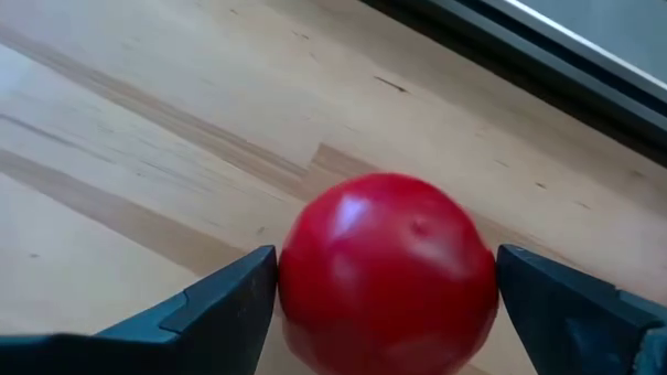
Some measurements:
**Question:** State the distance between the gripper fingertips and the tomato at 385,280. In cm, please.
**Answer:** 2.0cm

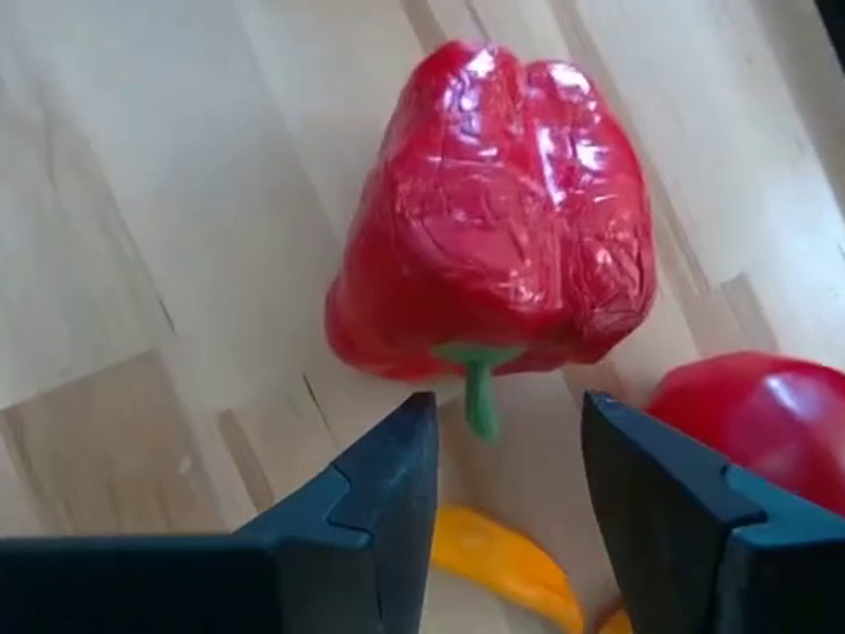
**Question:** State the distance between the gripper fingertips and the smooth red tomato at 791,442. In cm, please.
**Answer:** 6.1cm

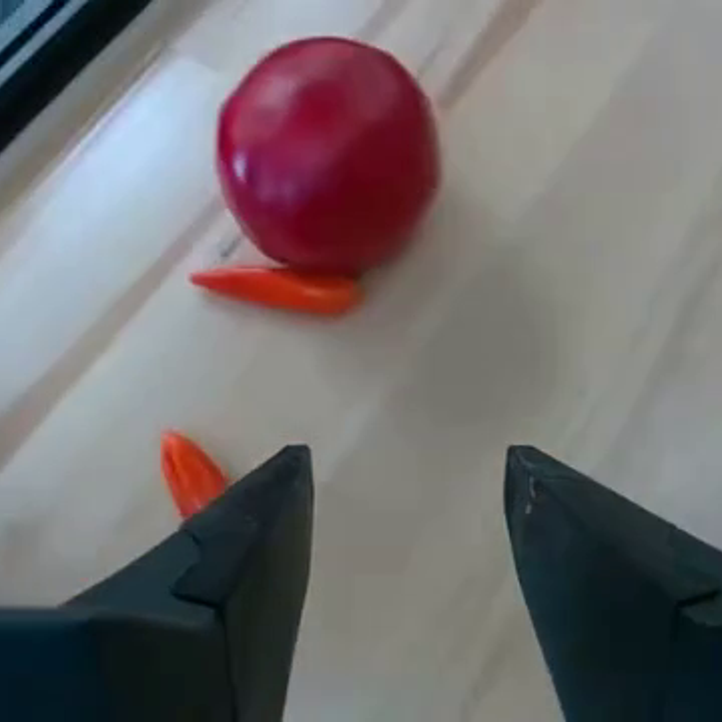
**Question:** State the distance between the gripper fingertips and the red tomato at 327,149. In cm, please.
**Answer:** 9.9cm

